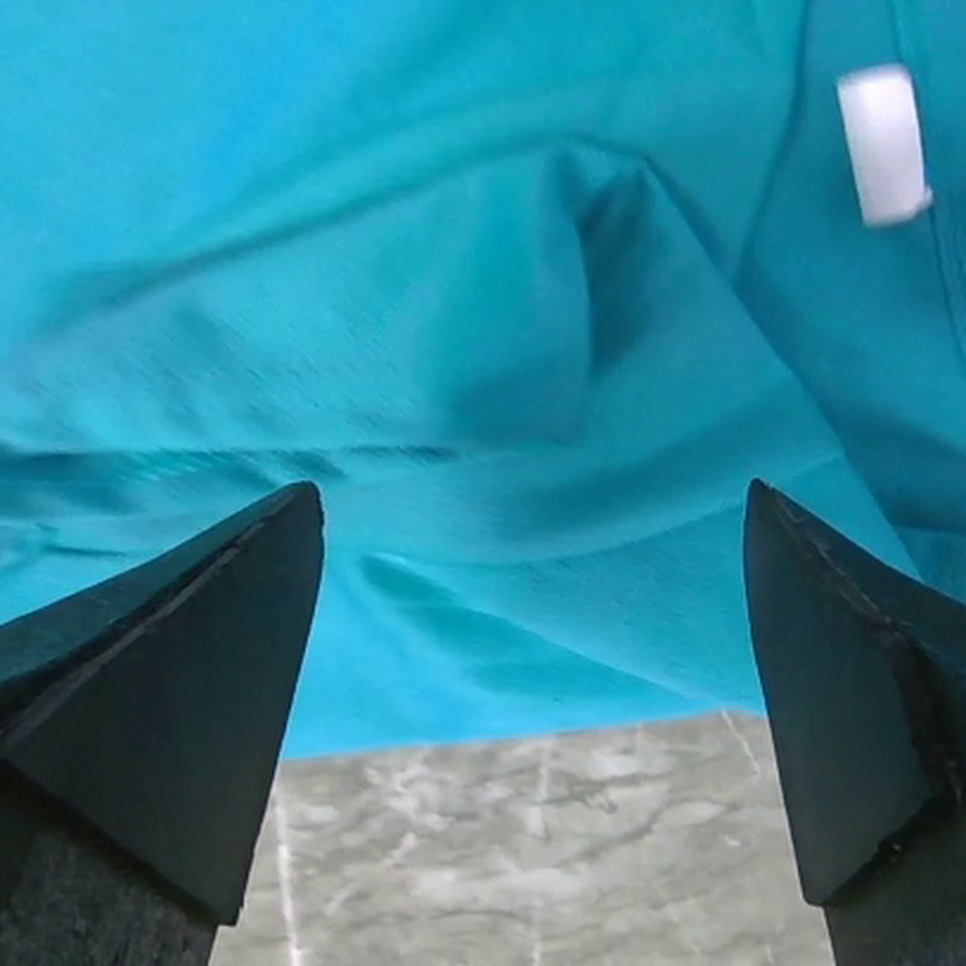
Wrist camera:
| the shirt at 377,185 fingertip range | 0.08 metres |
